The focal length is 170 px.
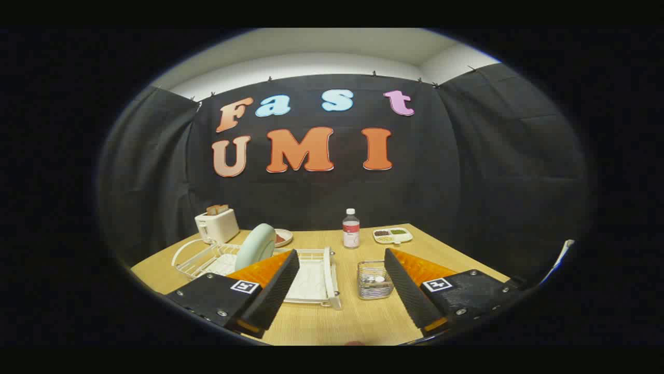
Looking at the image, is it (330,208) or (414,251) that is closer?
(414,251)

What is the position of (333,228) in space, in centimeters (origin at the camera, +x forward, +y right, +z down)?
(83.6, -1.1, 20.1)

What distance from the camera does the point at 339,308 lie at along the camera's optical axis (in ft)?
0.883

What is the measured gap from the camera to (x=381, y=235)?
680 millimetres

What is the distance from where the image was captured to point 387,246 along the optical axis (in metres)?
0.589

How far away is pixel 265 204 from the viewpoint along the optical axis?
821mm

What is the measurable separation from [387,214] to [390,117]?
59.4 centimetres

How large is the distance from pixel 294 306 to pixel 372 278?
0.182 metres

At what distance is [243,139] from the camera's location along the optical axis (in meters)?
0.789

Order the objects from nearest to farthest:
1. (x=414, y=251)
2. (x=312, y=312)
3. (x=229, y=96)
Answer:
(x=312, y=312) → (x=414, y=251) → (x=229, y=96)

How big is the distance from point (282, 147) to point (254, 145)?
168 mm

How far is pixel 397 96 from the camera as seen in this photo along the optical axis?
2.587ft

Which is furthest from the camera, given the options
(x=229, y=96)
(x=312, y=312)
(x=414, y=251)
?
(x=229, y=96)

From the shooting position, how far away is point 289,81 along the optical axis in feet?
2.526

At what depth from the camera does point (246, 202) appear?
81.8cm

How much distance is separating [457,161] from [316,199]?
0.870m

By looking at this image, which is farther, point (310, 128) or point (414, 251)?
point (310, 128)

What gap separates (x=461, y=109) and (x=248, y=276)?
1229 mm

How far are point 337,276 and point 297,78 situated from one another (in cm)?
113.2

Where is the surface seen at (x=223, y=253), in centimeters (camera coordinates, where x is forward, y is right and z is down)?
(47.8, -40.6, 24.7)

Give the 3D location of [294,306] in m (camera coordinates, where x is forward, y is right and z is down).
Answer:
(0.277, -0.087, 0.275)

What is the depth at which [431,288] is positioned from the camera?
0.067 m

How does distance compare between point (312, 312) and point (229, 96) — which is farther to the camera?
point (229, 96)
